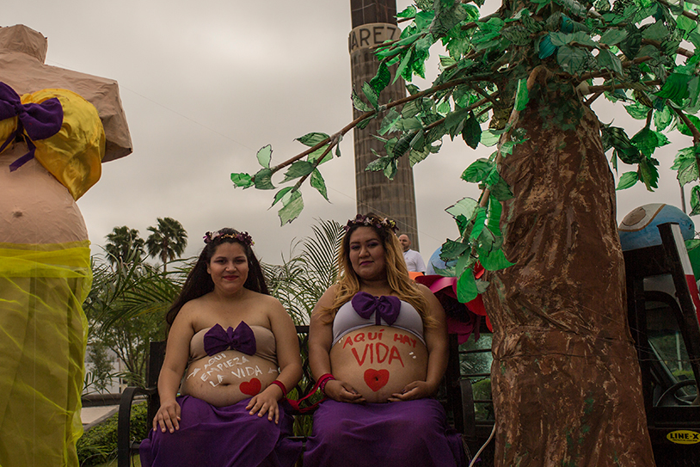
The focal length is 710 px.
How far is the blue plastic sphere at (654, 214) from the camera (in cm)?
293.6
